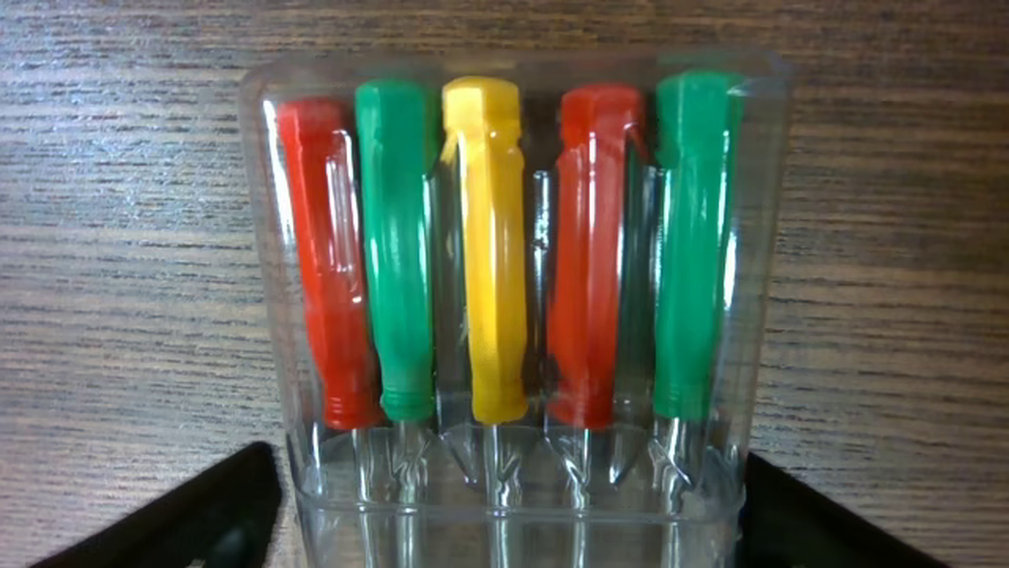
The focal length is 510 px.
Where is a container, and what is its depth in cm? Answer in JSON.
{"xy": [516, 199], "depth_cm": 7.4}
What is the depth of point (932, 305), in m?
0.089
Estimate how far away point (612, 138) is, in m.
0.070
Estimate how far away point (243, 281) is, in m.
0.094
